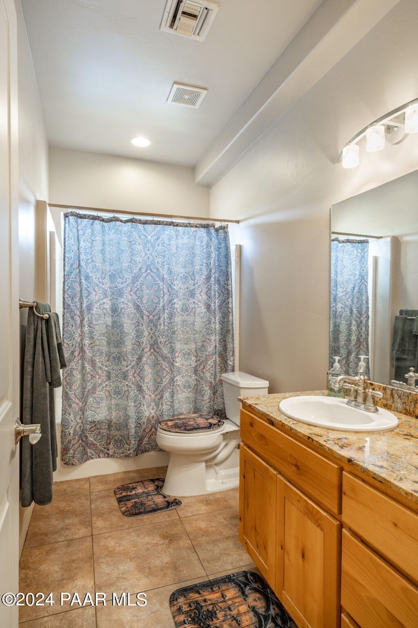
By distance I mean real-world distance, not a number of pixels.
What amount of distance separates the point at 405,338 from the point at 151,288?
1.87m

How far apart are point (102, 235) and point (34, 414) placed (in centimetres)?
143

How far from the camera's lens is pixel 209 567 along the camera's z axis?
1723mm

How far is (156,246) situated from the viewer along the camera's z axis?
2818mm

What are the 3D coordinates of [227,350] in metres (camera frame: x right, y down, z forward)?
(0.16, 0.31, 3.01)

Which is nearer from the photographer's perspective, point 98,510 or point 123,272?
point 98,510

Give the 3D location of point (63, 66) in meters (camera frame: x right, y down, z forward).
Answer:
(-0.86, -1.47, 2.11)

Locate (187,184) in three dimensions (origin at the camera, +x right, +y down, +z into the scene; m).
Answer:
(-0.22, -1.31, 3.60)

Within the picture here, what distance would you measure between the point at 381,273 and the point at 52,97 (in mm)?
2397

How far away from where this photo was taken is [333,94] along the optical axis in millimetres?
1845

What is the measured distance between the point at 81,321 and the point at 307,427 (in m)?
1.89

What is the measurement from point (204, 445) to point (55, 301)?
1.51 meters

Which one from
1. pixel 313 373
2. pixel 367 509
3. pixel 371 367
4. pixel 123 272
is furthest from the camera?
pixel 123 272

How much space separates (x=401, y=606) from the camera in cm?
84

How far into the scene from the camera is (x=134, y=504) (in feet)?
7.57

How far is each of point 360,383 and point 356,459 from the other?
594 mm

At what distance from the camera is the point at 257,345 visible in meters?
2.73

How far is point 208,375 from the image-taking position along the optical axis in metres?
2.94

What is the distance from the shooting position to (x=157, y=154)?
130 inches

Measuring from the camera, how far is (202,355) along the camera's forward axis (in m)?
2.93

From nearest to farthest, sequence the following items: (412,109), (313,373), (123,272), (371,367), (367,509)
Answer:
(367,509)
(412,109)
(371,367)
(313,373)
(123,272)

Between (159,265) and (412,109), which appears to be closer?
(412,109)

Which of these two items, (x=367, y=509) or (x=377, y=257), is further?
(x=377, y=257)
